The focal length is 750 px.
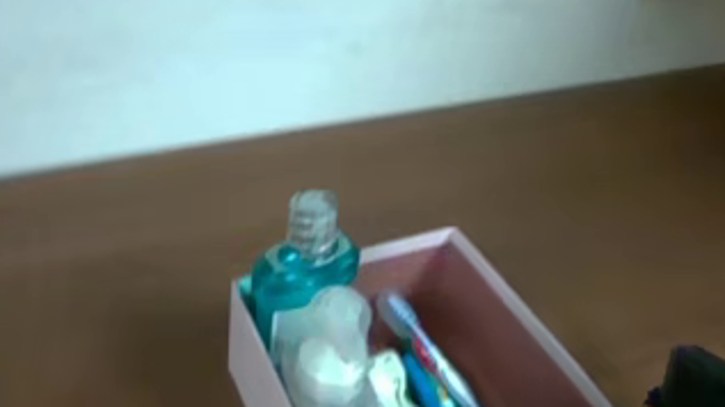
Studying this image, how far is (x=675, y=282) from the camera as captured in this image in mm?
748

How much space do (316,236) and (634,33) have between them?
28.50 inches

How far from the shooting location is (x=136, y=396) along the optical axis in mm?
559

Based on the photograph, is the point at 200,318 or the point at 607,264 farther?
the point at 607,264

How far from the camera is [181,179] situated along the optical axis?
768 mm

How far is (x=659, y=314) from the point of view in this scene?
0.71m

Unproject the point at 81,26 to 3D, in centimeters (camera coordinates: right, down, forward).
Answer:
(-26.6, -16.7, 67.0)

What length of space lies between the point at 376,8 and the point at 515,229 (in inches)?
11.06

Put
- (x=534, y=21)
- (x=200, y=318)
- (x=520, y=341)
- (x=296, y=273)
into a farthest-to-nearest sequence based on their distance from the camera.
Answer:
(x=534, y=21), (x=200, y=318), (x=520, y=341), (x=296, y=273)

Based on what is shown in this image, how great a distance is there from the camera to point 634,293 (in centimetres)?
72.4

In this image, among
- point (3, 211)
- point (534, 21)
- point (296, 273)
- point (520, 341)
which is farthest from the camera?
point (534, 21)

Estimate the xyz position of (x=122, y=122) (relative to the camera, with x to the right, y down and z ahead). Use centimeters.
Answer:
(-25.2, -8.5, 75.6)

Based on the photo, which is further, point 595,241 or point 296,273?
point 595,241

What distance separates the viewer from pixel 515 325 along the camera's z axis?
0.57 metres

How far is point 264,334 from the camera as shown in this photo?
0.52 m

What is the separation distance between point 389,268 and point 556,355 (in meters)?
0.14

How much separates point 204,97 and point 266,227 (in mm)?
165

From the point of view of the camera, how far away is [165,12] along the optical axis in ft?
2.30

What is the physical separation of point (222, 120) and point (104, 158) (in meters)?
0.13

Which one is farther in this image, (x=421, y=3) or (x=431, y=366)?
(x=421, y=3)

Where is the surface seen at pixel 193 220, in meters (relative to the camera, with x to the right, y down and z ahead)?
(-0.165, 0.016, 0.718)

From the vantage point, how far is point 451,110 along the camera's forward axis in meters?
0.95

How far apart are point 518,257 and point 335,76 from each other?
285 mm
